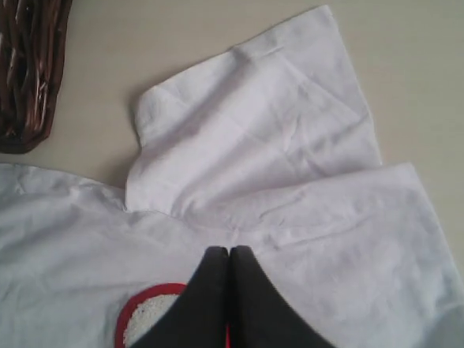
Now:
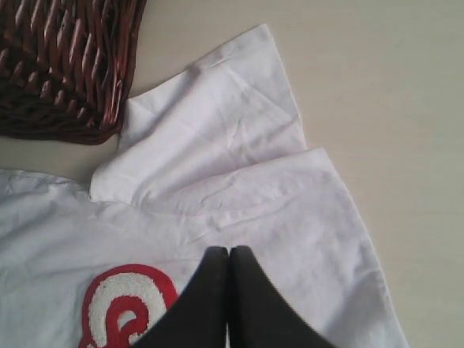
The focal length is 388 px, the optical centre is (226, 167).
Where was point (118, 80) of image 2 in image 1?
[42, 83]
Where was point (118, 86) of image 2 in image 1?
[43, 89]
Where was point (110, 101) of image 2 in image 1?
[33, 107]
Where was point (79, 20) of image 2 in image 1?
out of view
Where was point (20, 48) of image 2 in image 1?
out of view
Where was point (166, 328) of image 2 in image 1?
on the gripper
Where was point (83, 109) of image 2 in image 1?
out of view
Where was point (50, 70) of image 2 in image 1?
out of view
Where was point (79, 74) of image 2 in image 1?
out of view
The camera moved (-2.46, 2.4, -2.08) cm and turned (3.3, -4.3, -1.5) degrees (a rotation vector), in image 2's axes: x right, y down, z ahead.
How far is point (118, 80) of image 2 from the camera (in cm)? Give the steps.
In image 1: (42, 83)
Lens distortion: small
Without the rotation = (42, 83) rotated by (-3.3, 4.3, 1.5) degrees = (80, 104)
Disparity in x = 80 - 118 = -38 px
Pixels from centre = 80 - 226 = -146 px
Depth = (focal length * move right - pixels from centre * move ahead) / disparity = (388 * (-2.46) - (-146) * (-2.08)) / (-38) = (-954.48 - 303.68) / (-38) = -1258.16 / (-38) = 33.1 cm
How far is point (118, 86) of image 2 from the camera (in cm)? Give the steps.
In image 1: (43, 89)
Lens distortion: small
Without the rotation = (43, 89) rotated by (-3.3, 4.3, 1.5) degrees = (81, 110)
Disparity in x = 81 - 118 = -37 px
Pixels from centre = 81 - 226 = -145 px
Depth = (focal length * move right - pixels from centre * move ahead) / disparity = (388 * (-2.46) - (-145) * (-2.08)) / (-37) = (-954.48 - 301.6) / (-37) = -1256.08 / (-37) = 33.9 cm
